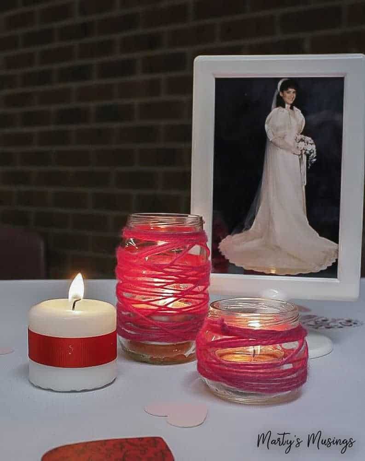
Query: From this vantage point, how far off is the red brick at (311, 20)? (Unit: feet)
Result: approximately 8.9 feet
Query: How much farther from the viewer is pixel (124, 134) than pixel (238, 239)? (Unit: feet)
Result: approximately 5.7 feet
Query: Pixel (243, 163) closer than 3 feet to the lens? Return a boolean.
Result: false
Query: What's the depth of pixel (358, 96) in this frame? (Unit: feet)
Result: approximately 4.5 feet
